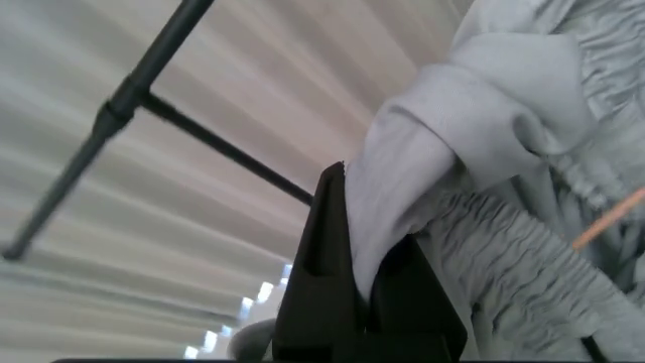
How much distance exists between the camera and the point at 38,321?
1402 mm

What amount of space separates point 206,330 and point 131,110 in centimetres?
170.1

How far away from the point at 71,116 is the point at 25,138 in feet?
0.509

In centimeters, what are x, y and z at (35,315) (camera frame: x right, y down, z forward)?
(-121.8, 56.1, 138.0)

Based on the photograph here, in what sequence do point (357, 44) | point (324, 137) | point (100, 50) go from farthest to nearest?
point (324, 137) → point (357, 44) → point (100, 50)

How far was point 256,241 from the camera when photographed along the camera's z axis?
5.062ft

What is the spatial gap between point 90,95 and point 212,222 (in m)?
0.660

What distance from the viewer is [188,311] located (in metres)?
1.658

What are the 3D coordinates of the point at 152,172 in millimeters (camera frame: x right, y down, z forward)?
(-622, -40, 1199)

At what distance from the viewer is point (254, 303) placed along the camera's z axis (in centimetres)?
176.8

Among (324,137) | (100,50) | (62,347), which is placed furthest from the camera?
(62,347)

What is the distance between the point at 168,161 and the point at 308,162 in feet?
1.774

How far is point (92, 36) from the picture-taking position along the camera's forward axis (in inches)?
33.77

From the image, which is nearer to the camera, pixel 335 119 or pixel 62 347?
pixel 335 119

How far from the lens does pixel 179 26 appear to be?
367 mm

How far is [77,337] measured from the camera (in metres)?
1.521

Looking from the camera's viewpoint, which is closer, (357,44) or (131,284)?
(357,44)

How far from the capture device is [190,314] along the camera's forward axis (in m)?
1.675

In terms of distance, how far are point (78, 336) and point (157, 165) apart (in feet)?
3.323

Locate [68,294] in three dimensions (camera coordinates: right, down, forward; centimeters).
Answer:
(-107.5, 47.3, 137.1)

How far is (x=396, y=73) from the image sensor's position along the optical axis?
1217mm

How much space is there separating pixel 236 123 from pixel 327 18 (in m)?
0.467

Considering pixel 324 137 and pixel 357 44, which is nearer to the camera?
pixel 357 44
